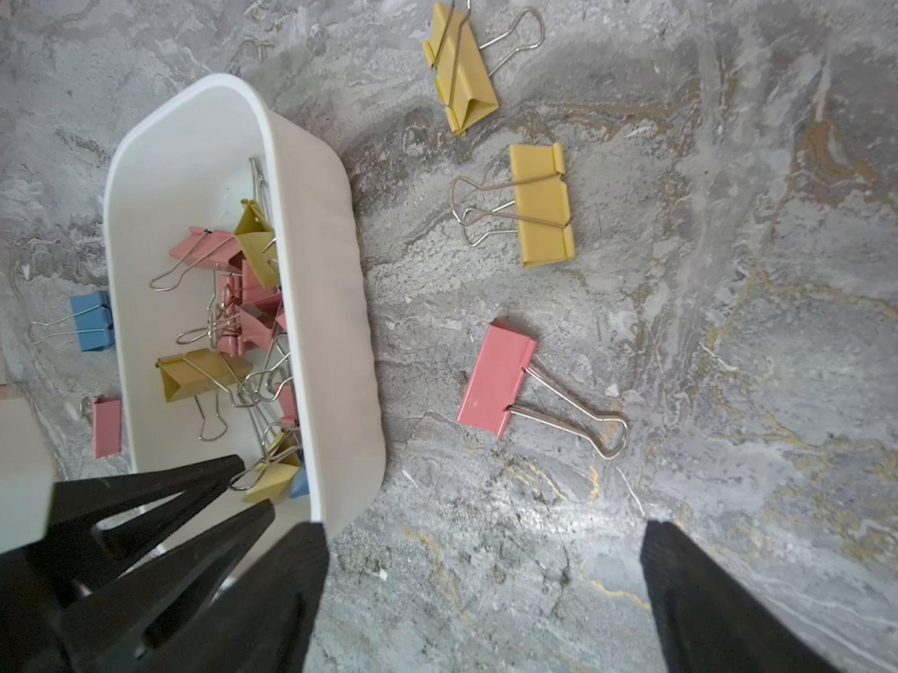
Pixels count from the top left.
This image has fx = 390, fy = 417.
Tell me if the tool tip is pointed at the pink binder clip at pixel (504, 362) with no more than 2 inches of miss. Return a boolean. true
